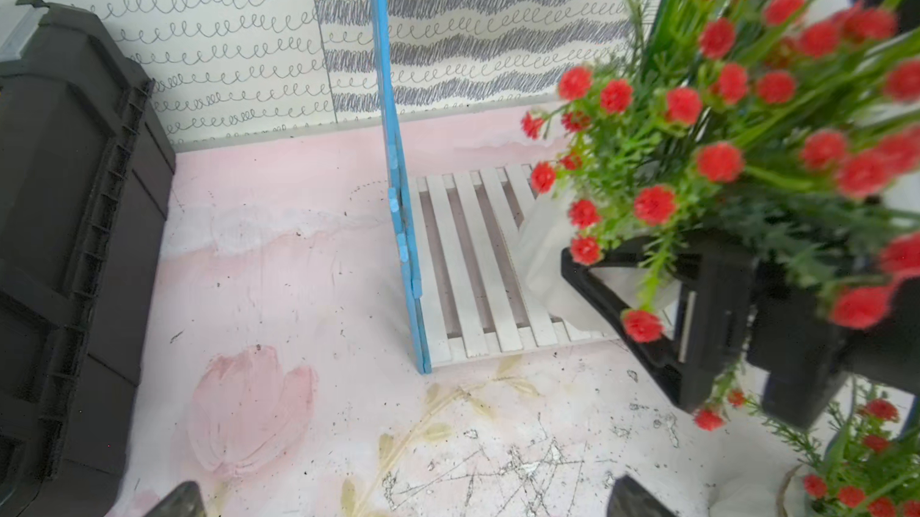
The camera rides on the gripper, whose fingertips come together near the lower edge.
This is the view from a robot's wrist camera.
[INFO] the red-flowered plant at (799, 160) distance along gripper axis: 4.8 centimeters.
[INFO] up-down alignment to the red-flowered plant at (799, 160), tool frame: 6.4 centimeters up.
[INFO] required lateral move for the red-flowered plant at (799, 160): Right.
